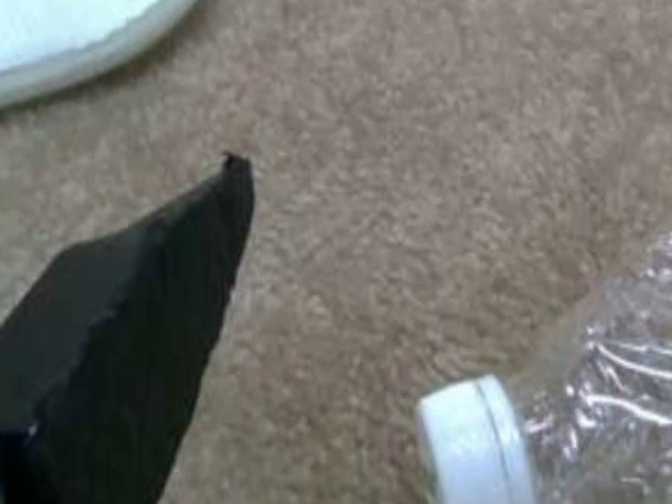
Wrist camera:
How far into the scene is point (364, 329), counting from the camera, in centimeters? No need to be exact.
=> 23 cm or so.
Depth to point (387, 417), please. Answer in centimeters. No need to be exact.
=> I'd estimate 21 cm.
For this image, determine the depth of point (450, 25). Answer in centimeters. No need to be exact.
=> The camera is 31 cm from point (450, 25).
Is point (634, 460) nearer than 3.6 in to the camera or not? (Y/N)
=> N
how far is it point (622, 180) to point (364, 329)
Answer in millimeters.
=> Roughly 97 mm in a straight line.
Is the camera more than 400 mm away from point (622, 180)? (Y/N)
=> N
